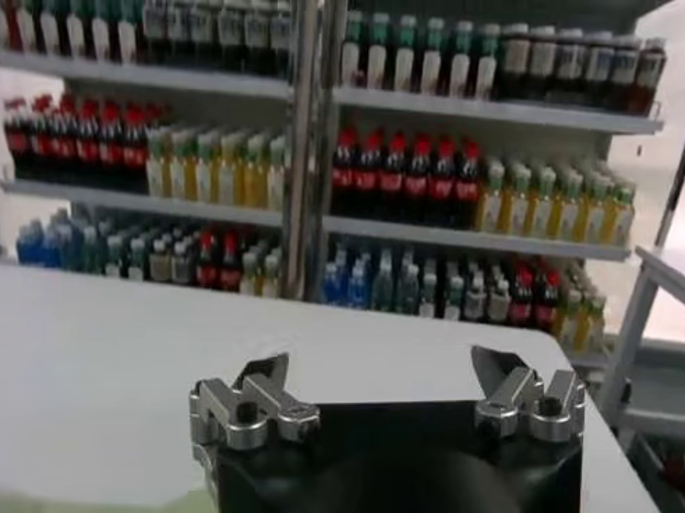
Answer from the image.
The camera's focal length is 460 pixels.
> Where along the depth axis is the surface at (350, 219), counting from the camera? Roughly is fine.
52 inches
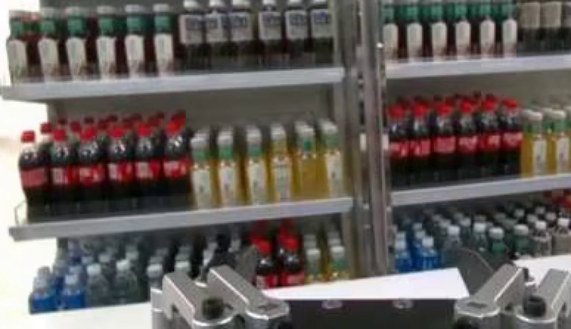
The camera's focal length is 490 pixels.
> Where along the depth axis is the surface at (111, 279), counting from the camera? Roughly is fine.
53 inches
